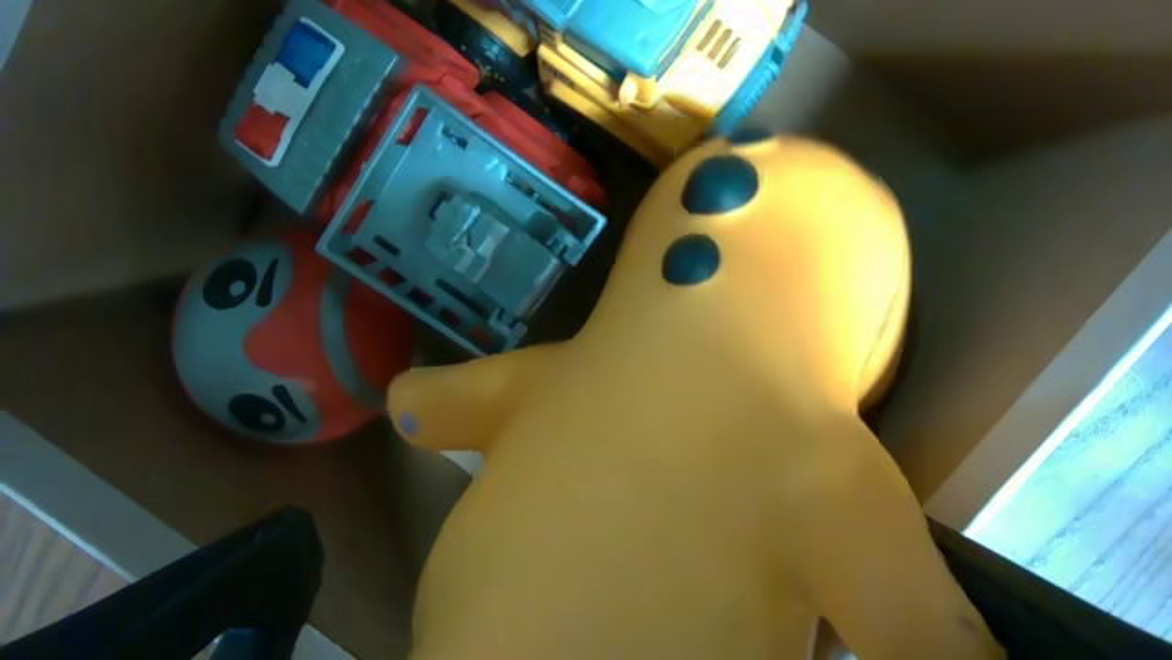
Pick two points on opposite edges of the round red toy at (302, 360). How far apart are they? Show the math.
Real size ≈ 5.4 cm
Edge pixels: (202, 269), (366, 419)
Size in the image = sqrt((366 - 202)^2 + (419 - 269)^2) = 222 px
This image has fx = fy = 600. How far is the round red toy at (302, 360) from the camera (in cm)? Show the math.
Distance = focal length * real size / size in the image = 600 * 5.4 / 222 = 14.6 cm
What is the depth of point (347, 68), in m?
0.124
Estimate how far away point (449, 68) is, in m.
0.129
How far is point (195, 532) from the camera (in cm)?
12.8
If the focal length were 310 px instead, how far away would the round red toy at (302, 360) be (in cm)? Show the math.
Distance = focal length * real size / size in the image = 310 * 5.4 / 222 = 7.5 cm
